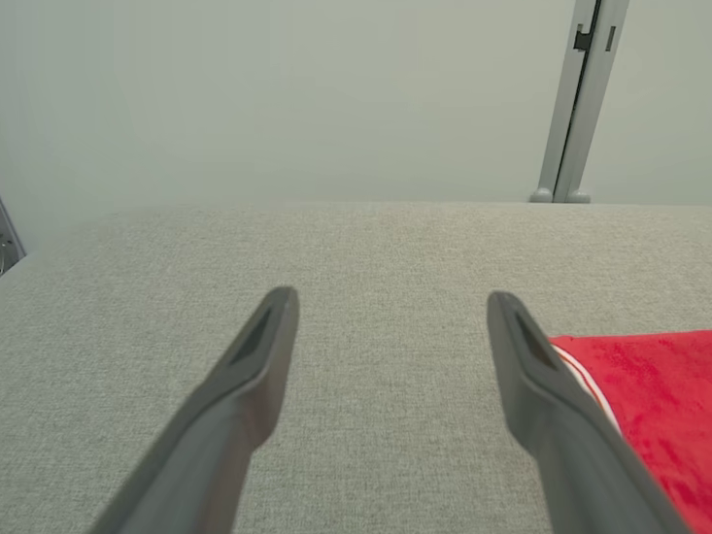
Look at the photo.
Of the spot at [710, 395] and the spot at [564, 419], the spot at [710, 395] is lower.
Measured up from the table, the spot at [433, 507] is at 0 inches.
